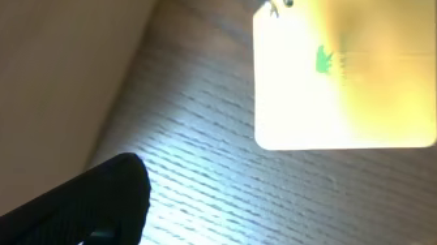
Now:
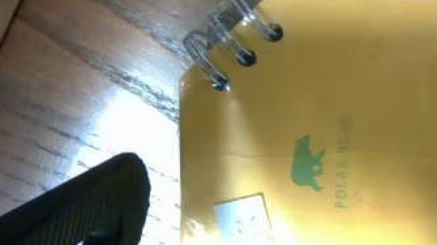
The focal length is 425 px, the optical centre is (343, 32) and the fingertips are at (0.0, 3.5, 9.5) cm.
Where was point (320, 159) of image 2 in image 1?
[330, 57]
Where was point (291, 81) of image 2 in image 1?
[313, 13]
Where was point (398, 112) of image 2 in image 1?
[372, 29]
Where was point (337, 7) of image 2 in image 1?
out of view
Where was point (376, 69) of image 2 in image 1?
[359, 5]
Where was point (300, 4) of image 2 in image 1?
out of view
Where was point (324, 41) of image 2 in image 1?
out of view
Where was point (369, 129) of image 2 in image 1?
[357, 39]
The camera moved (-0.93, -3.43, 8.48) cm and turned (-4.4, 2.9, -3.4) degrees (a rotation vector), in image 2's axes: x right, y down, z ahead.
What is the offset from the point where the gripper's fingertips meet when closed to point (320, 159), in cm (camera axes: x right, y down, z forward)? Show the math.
Same point in image 1: (330, 57)
Lens distortion: small
Corrected for the turn = (330, 57) rotated by (4.4, -2.9, 3.4) degrees = (308, 23)
Shift in y = 23 - 159 = -136 px
Pixels from centre = 23 - 32 = -9 px
Depth = (focal length · move down - pixels from centre · move ahead) / shift = (425 · (-3.43) - (-9) · 8.48) / (-136) = (-1457.75 - (-76.32)) / (-136) = -1381.43 / (-136) = 10.2 cm
Right of the camera = (x - centre x) · depth / focal length = (320 - 343) · 10.2 / 425 = -0.6 cm
Down from the camera = (y - centre y) · depth / focal length = (159 - 32) · 10.2 / 425 = 3.0 cm
Offset = (right, down, depth) - fingertips = (-0.6, 3.0, 10.2) - (0.0, 3.5, 9.5) = (-0.6, -0.5, 0.7) cm
If I closed now, would that point be between the fingertips? maybe
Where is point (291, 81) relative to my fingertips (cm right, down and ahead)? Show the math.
Same point in image 1: (313, 13)
Lens distortion: small
Corrected for the turn = (313, 13) rotated by (4.4, -2.9, 3.4) degrees = (293, -22)
Shift in y = -22 - 81 = -103 px
Pixels from centre = -22 - 32 = -54 px
Depth = (focal length · move down - pixels from centre · move ahead) / shift = (425 · (-3.43) - (-54) · 8.48) / (-103) = (-1457.75 - (-457.92)) / (-103) = -999.83 / (-103) = 9.7 cm
Right of the camera = (x - centre x) · depth / focal length = (291 - 343) · 9.7 / 425 = -1.2 cm
Down from the camera = (y - centre y) · depth / focal length = (81 - 32) · 9.7 / 425 = 1.1 cm
Offset = (right, down, depth) - fingertips = (-1.2, 1.1, 9.7) - (0.0, 3.5, 9.5) = (-1.2, -2.4, 0.2) cm
If I closed now, would that point be between the fingertips? no
